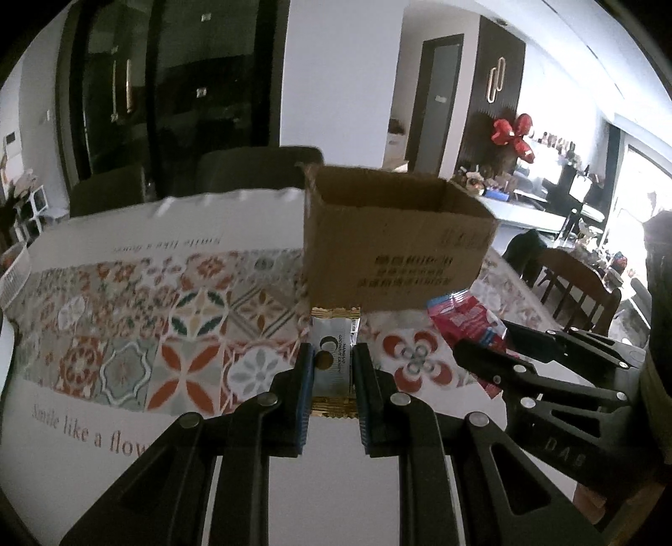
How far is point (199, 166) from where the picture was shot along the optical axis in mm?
583

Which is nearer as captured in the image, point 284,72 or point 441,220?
point 441,220

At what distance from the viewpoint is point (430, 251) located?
10.91 inches

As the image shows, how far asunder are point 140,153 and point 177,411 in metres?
1.64

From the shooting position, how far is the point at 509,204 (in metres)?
2.07

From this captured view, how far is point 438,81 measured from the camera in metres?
2.27

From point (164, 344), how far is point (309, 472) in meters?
0.22

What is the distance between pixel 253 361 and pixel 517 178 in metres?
3.15

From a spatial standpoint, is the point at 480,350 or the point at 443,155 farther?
the point at 443,155

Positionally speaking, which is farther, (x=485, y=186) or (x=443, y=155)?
(x=443, y=155)

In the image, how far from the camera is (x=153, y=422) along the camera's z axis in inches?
7.48

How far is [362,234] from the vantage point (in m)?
0.25

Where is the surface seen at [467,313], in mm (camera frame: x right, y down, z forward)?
(83, 17, 144)

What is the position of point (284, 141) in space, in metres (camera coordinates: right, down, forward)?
(-0.253, -0.760, 1.193)

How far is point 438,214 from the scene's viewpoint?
0.24 metres

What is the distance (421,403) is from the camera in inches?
2.90

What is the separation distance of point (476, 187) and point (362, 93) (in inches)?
55.88
